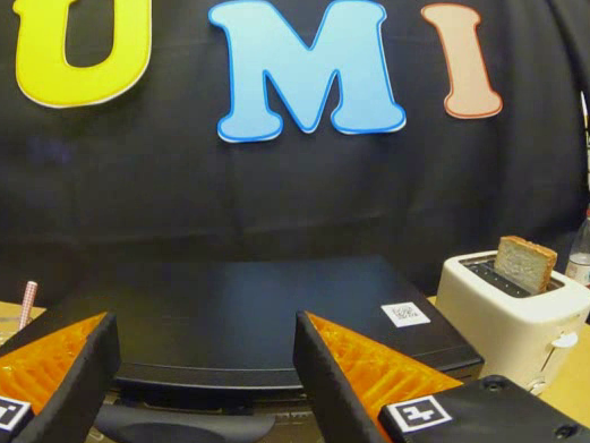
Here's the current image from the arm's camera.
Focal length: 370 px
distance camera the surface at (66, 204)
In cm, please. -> Roughly 57.5 centimeters.
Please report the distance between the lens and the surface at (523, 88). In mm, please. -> 713 millimeters or so.
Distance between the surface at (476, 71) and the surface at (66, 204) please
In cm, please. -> Estimated: 89.5 centimeters.
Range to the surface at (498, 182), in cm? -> 75.2 centimeters from the camera.
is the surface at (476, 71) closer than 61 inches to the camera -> yep
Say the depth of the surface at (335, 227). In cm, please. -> Somewhere near 68.0 centimeters.
